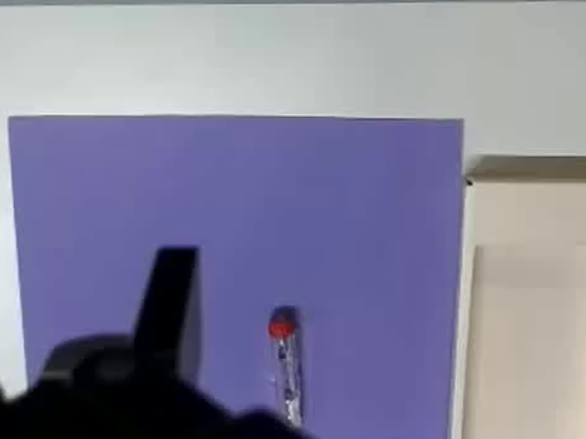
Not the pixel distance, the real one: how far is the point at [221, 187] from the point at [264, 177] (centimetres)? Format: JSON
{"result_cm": 2.5}

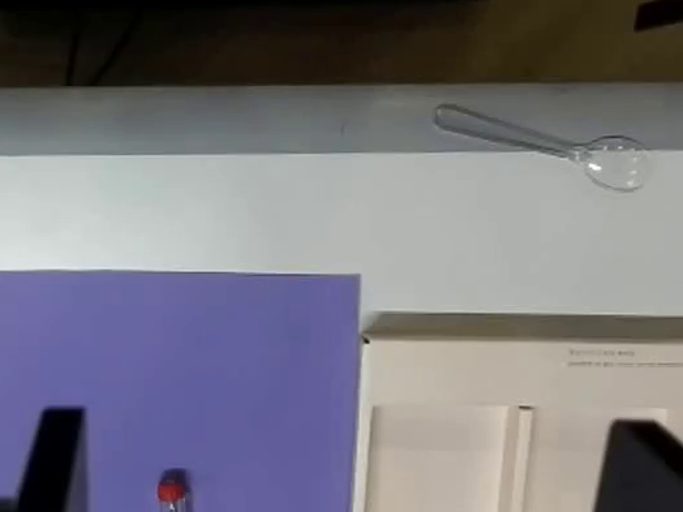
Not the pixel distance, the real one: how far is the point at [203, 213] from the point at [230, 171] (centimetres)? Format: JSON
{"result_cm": 2.6}

